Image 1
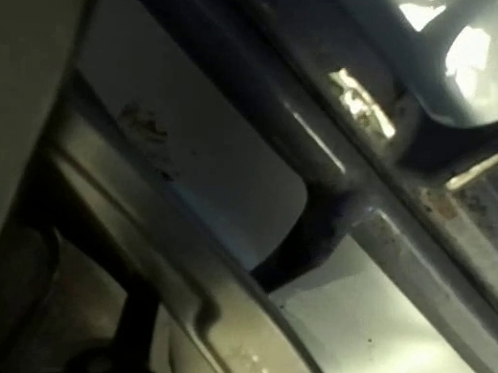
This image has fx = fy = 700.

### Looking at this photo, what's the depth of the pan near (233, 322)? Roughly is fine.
~13 cm

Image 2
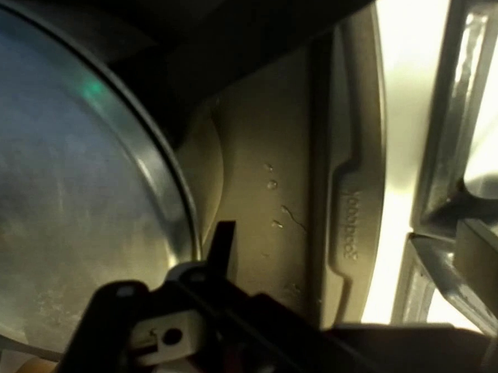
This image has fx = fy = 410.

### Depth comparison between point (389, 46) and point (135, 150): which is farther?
point (389, 46)

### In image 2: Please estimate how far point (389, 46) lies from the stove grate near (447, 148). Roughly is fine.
~5 cm

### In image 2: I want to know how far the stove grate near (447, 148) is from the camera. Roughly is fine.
~18 cm

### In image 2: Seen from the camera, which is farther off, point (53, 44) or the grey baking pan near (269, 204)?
the grey baking pan near (269, 204)

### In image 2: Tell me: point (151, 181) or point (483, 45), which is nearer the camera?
point (151, 181)

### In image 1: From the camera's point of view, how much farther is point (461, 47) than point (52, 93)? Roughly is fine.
~10 cm

